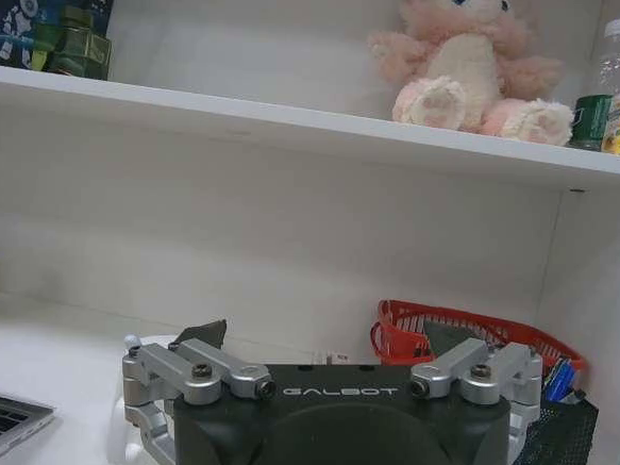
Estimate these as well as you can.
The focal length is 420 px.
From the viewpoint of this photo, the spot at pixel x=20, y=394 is 17.1 in away.
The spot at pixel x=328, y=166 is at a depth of 26.5 in.
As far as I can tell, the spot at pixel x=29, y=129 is 28.1 in from the camera.
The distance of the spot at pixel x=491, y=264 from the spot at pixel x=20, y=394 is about 25.6 in.
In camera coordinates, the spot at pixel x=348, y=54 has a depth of 25.9 in.
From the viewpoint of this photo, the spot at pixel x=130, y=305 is 28.3 in away.
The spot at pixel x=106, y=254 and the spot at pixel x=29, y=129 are 10.2 in apart.
